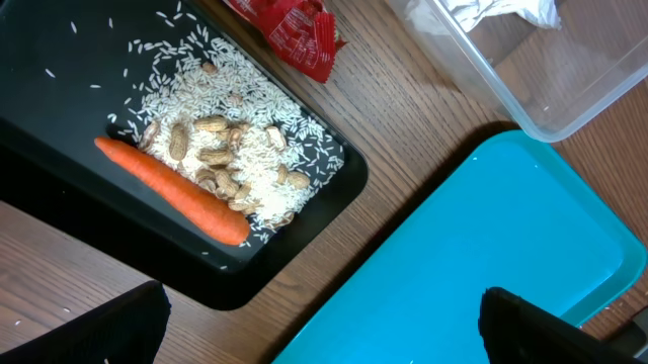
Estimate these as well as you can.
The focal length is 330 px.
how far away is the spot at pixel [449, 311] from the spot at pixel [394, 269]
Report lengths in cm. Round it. about 10 cm
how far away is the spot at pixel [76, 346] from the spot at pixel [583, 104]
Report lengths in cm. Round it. about 26 cm
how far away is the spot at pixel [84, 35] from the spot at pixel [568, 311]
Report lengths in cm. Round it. about 58 cm
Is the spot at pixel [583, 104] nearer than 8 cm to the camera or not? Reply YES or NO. NO
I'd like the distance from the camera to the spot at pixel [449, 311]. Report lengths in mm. about 387 mm
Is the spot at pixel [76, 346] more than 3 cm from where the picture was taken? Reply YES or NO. YES
